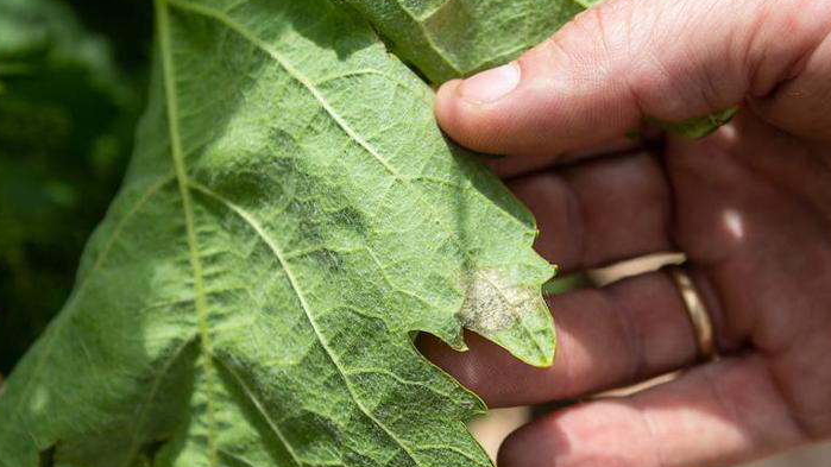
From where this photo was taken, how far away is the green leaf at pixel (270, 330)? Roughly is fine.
12 inches

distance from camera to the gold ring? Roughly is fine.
15 inches

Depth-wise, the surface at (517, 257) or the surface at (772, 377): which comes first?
the surface at (517, 257)

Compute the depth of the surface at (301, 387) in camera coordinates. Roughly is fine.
12 inches

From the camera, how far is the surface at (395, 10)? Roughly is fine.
12 inches

